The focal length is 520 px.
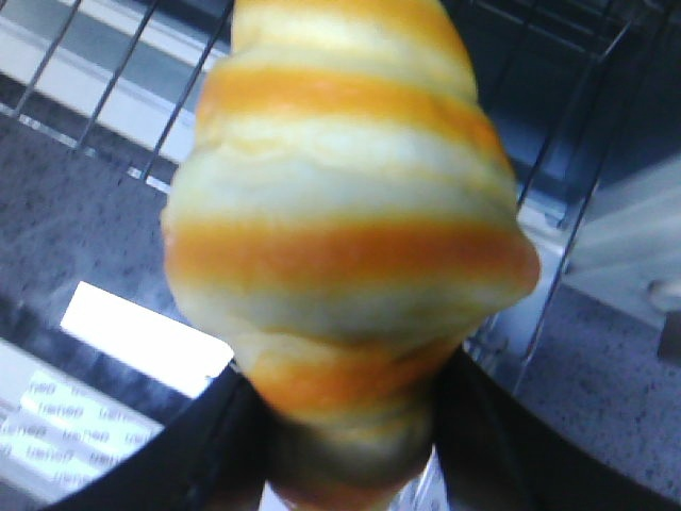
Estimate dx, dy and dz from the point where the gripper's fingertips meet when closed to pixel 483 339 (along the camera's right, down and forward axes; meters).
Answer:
(0.050, 0.003, 0.073)

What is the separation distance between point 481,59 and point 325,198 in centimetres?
18.6

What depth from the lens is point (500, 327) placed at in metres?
0.19

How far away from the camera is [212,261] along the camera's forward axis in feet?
0.26

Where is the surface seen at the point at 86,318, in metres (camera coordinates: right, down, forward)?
(-0.111, 0.034, 0.234)

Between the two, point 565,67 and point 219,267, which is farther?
point 565,67

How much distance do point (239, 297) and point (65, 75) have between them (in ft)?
0.58

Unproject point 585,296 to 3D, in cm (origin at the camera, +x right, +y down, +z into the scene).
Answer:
(11.7, 2.5, 24.9)

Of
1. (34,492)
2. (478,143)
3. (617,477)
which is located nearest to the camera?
(617,477)

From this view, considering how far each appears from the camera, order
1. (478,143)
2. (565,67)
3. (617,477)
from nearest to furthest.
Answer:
(617,477), (478,143), (565,67)

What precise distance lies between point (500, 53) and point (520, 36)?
0.44 inches

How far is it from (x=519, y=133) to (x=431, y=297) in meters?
0.17

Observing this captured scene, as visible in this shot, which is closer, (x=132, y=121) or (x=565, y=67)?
(x=132, y=121)

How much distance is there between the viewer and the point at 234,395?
0.09 m

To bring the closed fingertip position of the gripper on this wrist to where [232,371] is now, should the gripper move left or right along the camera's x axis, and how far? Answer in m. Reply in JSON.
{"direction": "left", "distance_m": 0.023}

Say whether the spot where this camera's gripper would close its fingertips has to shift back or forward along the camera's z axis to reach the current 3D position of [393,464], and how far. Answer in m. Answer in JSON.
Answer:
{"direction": "back", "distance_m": 0.022}

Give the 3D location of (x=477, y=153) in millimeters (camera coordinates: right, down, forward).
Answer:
(23, -15, 86)

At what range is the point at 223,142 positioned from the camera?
8.4 centimetres

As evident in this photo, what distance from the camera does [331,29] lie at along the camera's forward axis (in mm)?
83

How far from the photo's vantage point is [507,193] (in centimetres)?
9.1

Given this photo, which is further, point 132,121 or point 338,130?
point 132,121

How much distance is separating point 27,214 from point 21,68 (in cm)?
6.5

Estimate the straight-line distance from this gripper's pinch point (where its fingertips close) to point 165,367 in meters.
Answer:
0.14

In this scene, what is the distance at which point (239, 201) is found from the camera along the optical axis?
0.258ft

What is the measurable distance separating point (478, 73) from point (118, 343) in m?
0.20

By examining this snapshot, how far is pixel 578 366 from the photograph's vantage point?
24.3 cm

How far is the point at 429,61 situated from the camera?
87mm
